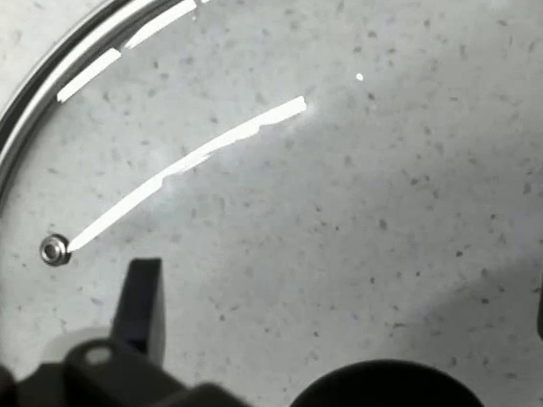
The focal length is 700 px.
camera depth of the spot at (138, 398): 9.9 centimeters.
viewer distance to the spot at (462, 205): 23.3 centimeters.
the spot at (341, 125) z-depth: 22.5 centimeters.
d(the spot at (339, 119), the spot at (523, 325)): 9.6 centimeters.
distance from the spot at (481, 70) to the spot at (138, 398): 16.2 centimeters.
